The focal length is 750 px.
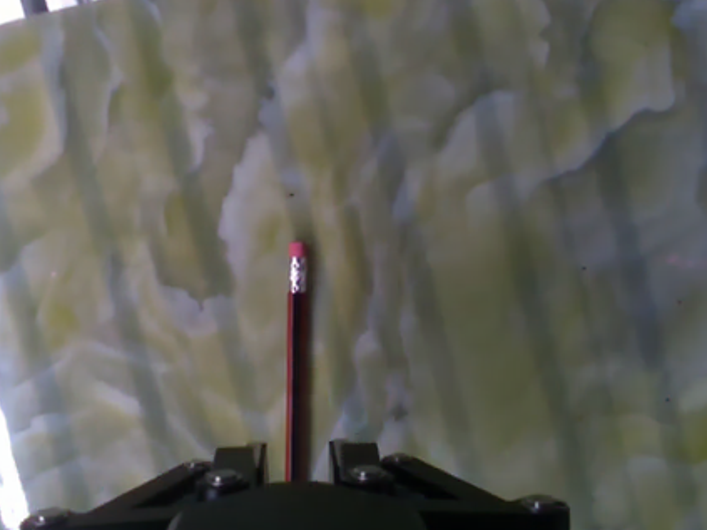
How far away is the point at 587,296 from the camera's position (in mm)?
301

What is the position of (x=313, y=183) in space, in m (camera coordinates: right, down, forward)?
(-0.016, -0.032, 0.296)

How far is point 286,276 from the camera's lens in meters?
0.300

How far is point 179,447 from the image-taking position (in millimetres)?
308

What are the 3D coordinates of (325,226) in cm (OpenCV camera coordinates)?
(-1.1, -1.5, 29.8)

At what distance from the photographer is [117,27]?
28.9 cm

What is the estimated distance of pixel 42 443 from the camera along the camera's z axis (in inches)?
12.11

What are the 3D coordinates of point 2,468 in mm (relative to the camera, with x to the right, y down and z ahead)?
(-146, 85, 309)

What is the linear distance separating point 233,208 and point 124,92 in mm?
62

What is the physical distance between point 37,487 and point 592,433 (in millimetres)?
226

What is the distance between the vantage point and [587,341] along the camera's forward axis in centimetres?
30.3

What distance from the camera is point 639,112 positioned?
0.293 m

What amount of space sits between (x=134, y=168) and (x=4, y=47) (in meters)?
0.070

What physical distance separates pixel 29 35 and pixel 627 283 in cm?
25.3

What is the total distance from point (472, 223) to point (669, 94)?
87mm

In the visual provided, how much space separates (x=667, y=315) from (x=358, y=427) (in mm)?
128

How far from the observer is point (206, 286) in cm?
30.0

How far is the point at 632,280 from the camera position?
0.300 m
